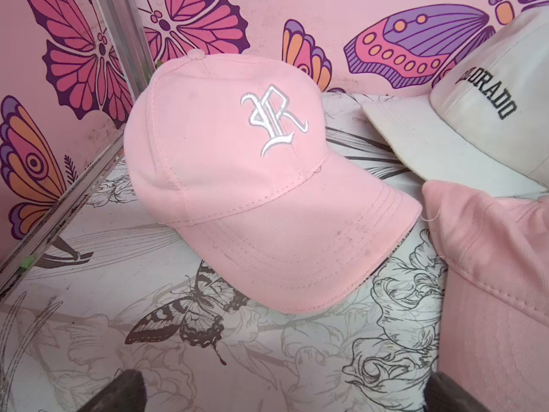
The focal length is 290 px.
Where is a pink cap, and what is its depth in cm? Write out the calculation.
Position in the image: (286, 217)
Opposite edges: (156, 71), (364, 279)
Apparent size = √((364 − 156)² + (279 − 71)²) = 294 px
Actual size ≈ 19.6 cm
Distance from the camera = focal length × actual size ÷ apparent size = 290 × 19.6 ÷ 294 = 19.3 cm
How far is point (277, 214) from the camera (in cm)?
19.6
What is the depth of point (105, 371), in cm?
17.2
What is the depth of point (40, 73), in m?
0.295
